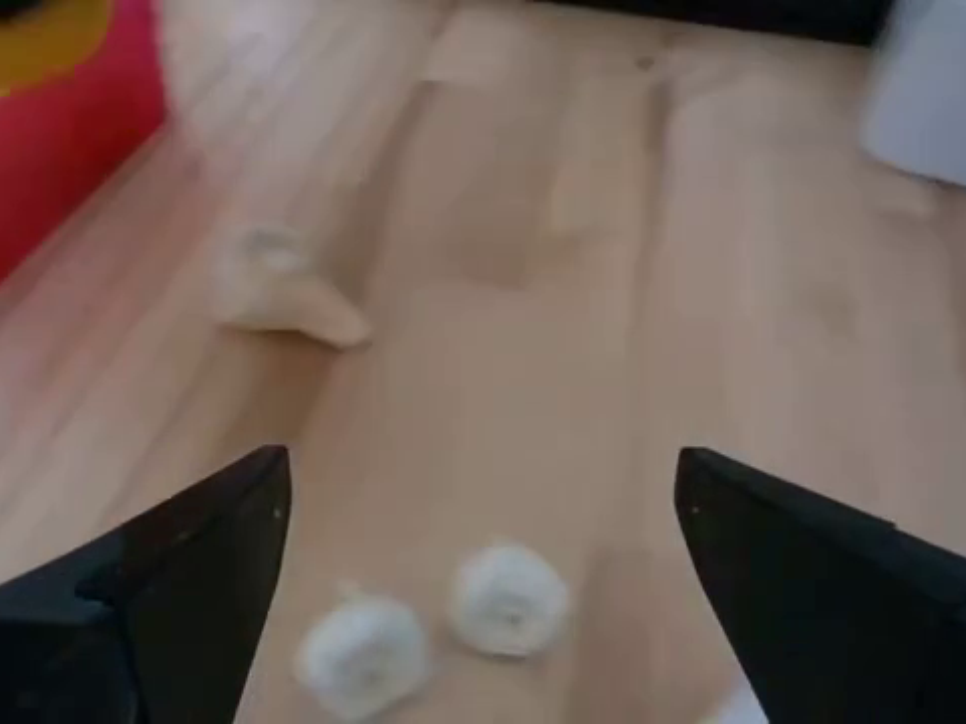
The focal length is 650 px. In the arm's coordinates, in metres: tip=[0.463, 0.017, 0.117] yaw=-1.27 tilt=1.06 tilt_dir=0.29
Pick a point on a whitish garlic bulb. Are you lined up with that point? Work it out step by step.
Whitish garlic bulb: at (512, 600)
Spot straight below the gripper: (459, 676)
Offset right in the image ~ 0.015 m
Offset up in the image ~ 0.018 m
Image right, in the arm's axes = (cos(yaw), sin(yaw)) = (cos(-1.27), sin(-1.27)) = (0.296, -0.955)
Image up, in the arm's axes = (-sin(yaw), cos(yaw)) = (0.955, 0.296)
Move = offset right * image right + offset up * image up = 0.015 * (0.296, -0.955) + 0.018 * (0.955, 0.296) = (0.022, -0.009) m
Goal = tip + move = (0.463, 0.017) + (0.022, -0.009) = (0.485, 0.008) m
Distance to move = sqrt(0.022**2 + (-0.009)**2) = 0.024 m
Lined up (within 0.02 m)? 0.024 >= 0.02, so no
